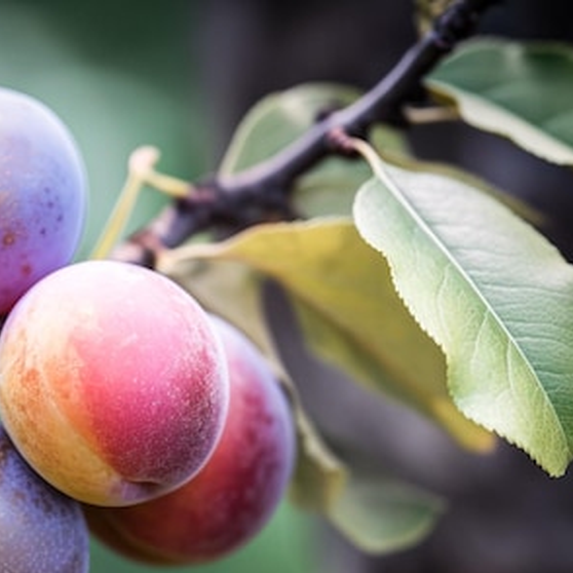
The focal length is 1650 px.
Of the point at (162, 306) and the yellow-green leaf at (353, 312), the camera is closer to the point at (162, 306).
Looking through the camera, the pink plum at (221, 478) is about 0.296 m away.
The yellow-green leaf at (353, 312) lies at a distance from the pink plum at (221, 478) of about 0.044 m.
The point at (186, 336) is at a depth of 0.269 m.
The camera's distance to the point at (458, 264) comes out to 0.281 m.
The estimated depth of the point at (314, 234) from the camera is 0.296 m.
